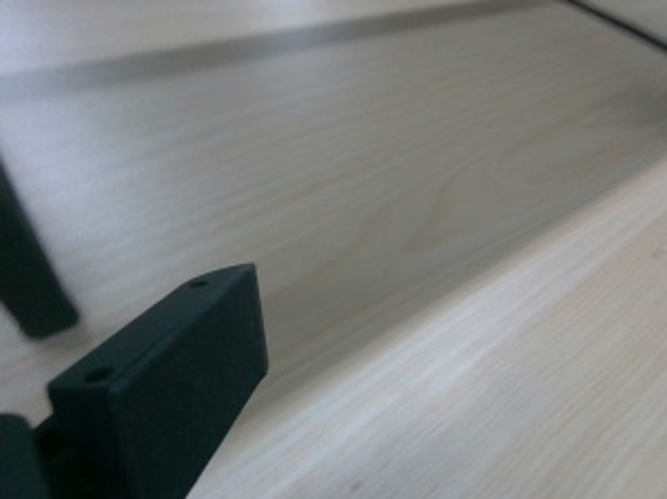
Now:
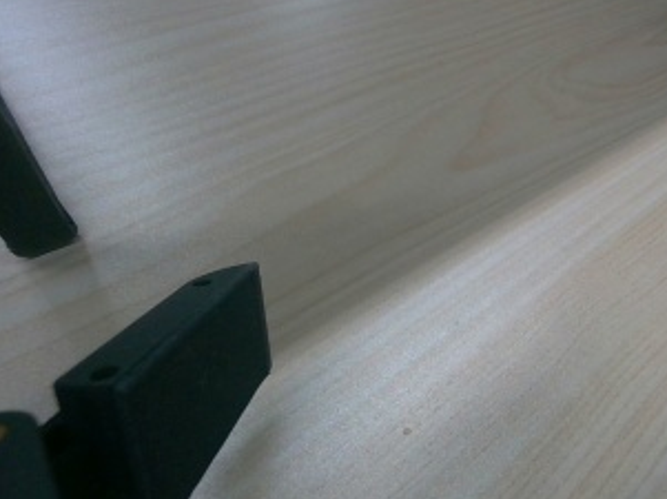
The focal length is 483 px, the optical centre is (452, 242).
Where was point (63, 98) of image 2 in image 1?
[70, 195]
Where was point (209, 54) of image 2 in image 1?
[199, 150]
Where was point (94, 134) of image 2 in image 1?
[96, 227]
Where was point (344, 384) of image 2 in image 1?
[304, 446]
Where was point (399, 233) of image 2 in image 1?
[359, 310]
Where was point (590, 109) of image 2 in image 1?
[534, 190]
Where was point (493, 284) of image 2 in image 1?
[438, 353]
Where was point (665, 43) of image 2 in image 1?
[606, 125]
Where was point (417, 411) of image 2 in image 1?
[366, 468]
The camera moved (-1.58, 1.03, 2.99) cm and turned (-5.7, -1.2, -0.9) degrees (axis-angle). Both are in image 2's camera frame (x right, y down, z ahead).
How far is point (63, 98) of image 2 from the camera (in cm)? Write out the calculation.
Match in image 1: (70, 195)
Lens distortion: small
Corrected for the turn = (70, 195) rotated by (5.7, 1.2, 0.9) degrees = (82, 141)
Shift in y = 141 - 98 = 43 px
Pixels from centre = 141 - 242 = -101 px
Depth = (focal length · move down - pixels from centre · move ahead) / shift = (483 · 1.03 - (-101) · 2.99) / 43 = (497.49 - (-301.99)) / 43 = 799.48 / 43 = 18.6 cm
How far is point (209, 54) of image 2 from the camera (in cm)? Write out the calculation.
Match in image 1: (199, 150)
Lens distortion: small
Corrected for the turn = (199, 150) rotated by (5.7, 1.2, 0.9) degrees = (208, 96)
Shift in y = 96 - 54 = 42 px
Pixels from centre = 96 - 242 = -146 px
Depth = (focal length · move down - pixels from centre · move ahead) / shift = (483 · 1.03 - (-146) · 2.99) / 42 = (497.49 - (-436.54)) / 42 = 934.03 / 42 = 22.2 cm
